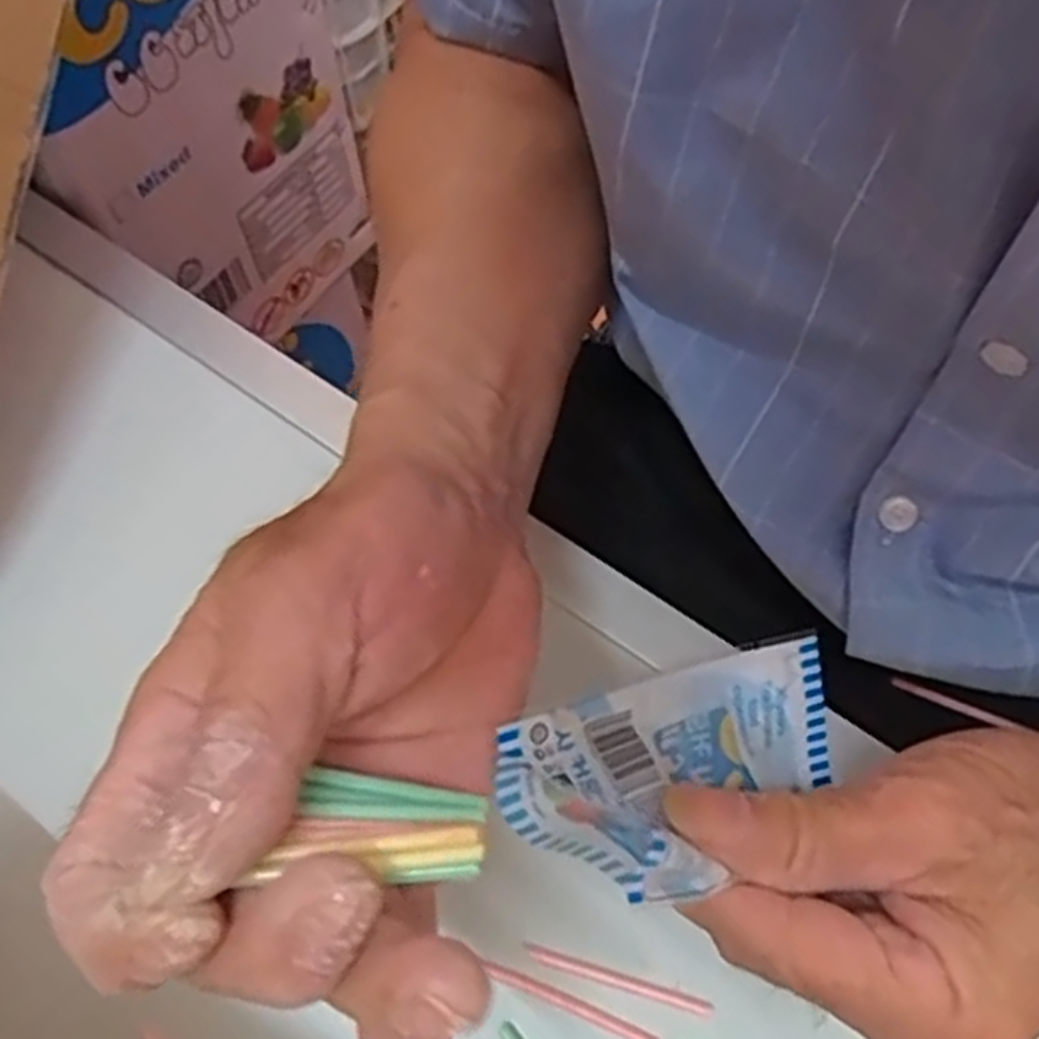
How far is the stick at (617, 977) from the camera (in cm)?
31.7
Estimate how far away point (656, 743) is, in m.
0.242
